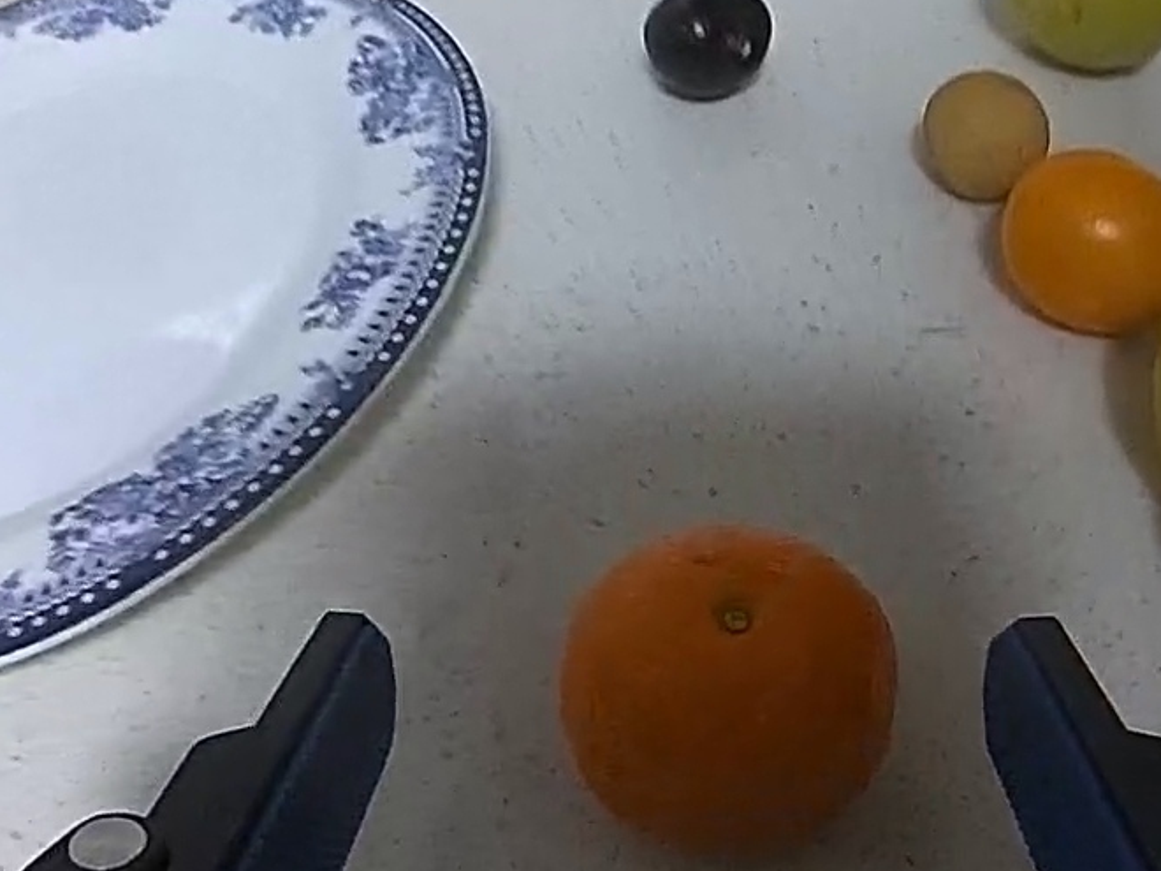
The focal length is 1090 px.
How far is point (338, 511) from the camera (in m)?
0.168
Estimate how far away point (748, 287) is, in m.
0.202
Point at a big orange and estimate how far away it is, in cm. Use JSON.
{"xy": [729, 687], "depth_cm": 11.3}
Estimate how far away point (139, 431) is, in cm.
17.2
